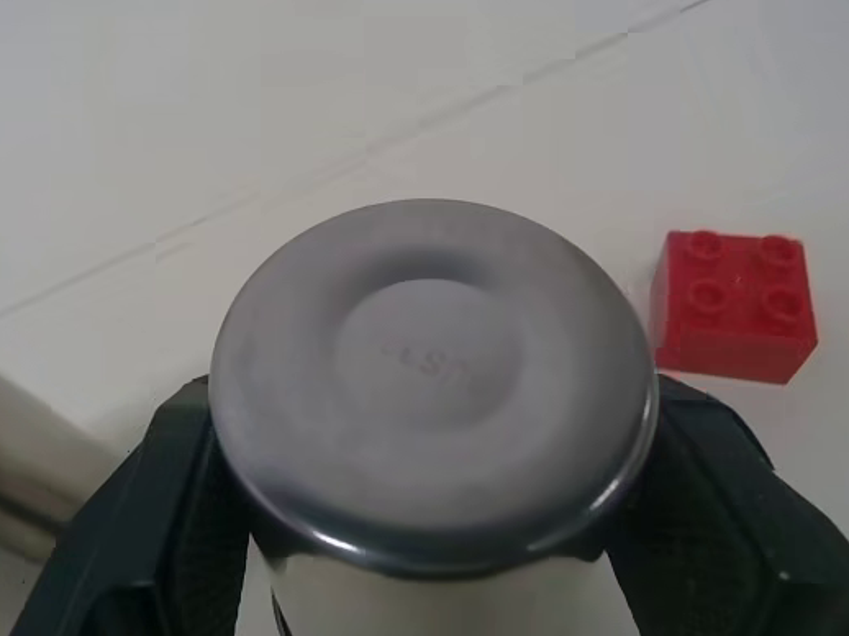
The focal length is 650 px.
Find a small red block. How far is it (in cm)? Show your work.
Location: (731, 308)
Endpoints: (730, 376), (739, 237)
Size in pixels = sqrt((739 - 730)**2 + (376 - 237)**2) = 139 px
Real size ~ 3.3 cm
Distance = focal length * real size / size in pixels = 650 * 3.3 / 139 = 15.4 cm
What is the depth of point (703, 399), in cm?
7.4
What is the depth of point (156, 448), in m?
0.07
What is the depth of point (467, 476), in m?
0.06
